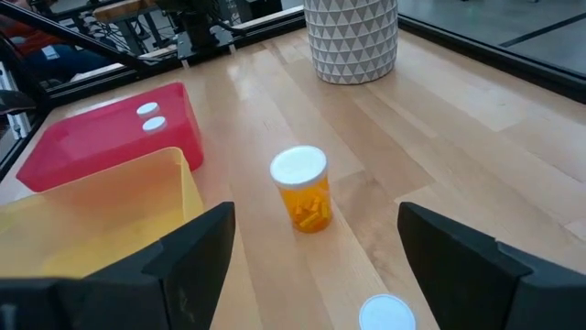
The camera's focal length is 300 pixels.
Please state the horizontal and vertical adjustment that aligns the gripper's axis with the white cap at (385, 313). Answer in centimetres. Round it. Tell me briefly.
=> Move the gripper 3 centimetres right and 6 centimetres down.
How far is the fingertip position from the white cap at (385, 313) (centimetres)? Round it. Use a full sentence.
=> From the fingertips, the distance to the white cap at (385, 313) comes to 7 centimetres.
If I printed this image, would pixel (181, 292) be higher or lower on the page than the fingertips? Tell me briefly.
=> In the image, pixel (181, 292) appears lower than the fingertips.
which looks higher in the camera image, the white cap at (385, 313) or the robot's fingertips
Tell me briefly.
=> The robot's fingertips are higher in the camera image.
